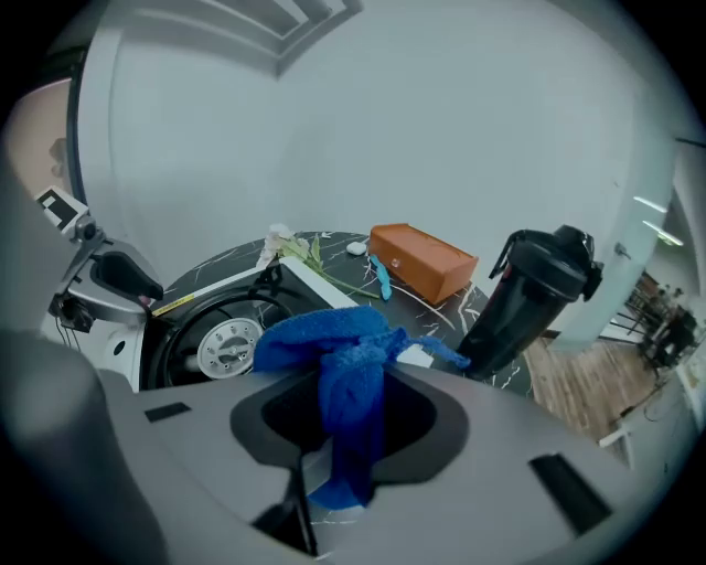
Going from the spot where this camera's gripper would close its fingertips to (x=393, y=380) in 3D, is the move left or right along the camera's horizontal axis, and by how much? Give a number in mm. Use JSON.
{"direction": "right", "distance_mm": 27}

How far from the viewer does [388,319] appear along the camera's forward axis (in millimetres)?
281

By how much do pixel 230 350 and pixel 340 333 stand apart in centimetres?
12.2

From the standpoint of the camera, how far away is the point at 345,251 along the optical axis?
19.25 inches

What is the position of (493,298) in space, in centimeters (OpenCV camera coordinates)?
(16.7, 2.3, 16.2)

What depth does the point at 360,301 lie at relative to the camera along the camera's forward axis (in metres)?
0.315

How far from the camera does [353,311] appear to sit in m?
0.097

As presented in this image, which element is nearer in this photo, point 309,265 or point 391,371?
point 391,371

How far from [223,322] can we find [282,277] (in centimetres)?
9.6

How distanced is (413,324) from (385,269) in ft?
0.536

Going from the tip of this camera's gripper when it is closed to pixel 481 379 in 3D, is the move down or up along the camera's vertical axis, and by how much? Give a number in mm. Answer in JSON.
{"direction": "down", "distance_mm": 88}

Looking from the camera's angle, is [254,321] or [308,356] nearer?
[308,356]

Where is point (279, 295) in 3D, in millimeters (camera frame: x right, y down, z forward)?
(-89, 19, 189)

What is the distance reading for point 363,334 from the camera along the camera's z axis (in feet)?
0.302

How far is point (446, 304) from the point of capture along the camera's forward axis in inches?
12.48

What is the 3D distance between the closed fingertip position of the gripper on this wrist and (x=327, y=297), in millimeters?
95

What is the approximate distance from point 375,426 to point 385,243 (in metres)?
0.374

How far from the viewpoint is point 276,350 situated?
0.086 m

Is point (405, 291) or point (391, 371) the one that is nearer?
point (391, 371)

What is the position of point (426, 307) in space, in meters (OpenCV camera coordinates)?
(0.143, 0.055, 0.309)

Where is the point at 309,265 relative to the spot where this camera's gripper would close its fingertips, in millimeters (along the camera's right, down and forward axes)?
(-86, -83, 237)

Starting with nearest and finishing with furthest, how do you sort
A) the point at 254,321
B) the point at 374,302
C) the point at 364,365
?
1. the point at 364,365
2. the point at 254,321
3. the point at 374,302

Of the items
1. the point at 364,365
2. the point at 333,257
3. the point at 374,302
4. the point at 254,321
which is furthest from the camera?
the point at 333,257

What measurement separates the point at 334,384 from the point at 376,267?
35.7 centimetres

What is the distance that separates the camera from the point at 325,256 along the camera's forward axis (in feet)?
1.487

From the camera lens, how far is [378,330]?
3.82 inches

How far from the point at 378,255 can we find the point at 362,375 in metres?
0.378
